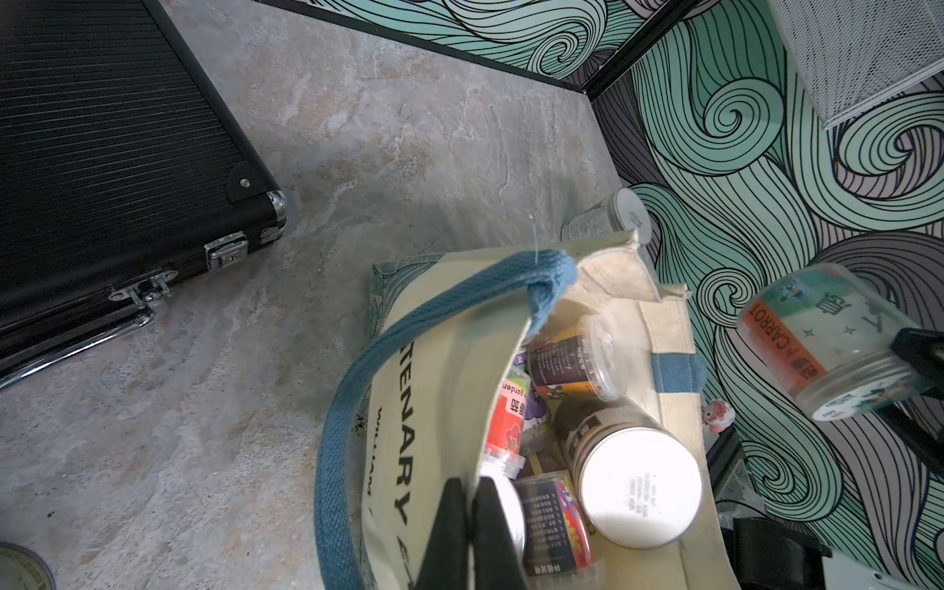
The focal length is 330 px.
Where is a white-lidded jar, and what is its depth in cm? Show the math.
Position in the image: (637, 476)
Edge pixels: (575, 486), (684, 446)
Size in the image = √((684 − 575)² + (486 − 446)²) = 116 px
True size ≈ 7.8 cm
Depth = focal length × true size ÷ size in the image = 330 × 7.8 ÷ 116 = 22.2 cm
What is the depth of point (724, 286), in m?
0.66
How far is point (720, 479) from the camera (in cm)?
60.8
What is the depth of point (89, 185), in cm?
19.5
